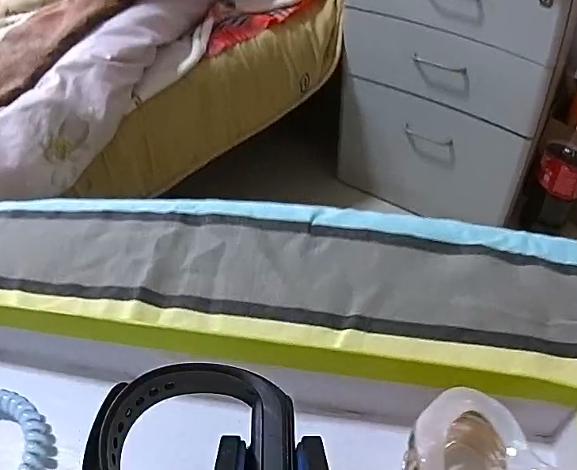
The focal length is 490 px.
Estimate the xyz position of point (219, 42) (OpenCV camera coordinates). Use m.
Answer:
(-0.104, -0.312, 0.734)

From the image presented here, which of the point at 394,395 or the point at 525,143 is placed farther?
the point at 525,143

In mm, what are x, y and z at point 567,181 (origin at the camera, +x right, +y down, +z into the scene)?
(539, -128, 840)

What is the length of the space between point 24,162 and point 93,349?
0.375 m

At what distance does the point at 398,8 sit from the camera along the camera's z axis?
77.1 centimetres

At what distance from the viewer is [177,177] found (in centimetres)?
72.5

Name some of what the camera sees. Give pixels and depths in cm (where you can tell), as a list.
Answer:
- striped table [348,266]: 21.9 cm
- black strap [174,399]

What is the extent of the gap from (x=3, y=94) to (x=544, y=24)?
768 mm

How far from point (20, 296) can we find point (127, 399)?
4.71 inches

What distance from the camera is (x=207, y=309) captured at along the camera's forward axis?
20.1 centimetres

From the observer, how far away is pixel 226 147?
31.06 inches

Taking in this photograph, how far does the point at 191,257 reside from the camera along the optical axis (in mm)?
223

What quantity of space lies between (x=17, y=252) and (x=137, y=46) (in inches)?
17.89

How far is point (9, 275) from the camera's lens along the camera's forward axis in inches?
8.54

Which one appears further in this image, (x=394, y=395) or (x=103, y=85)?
(x=103, y=85)

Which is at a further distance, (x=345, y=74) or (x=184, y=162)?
(x=345, y=74)

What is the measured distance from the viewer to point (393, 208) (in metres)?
1.032

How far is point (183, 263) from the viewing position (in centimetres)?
22.0
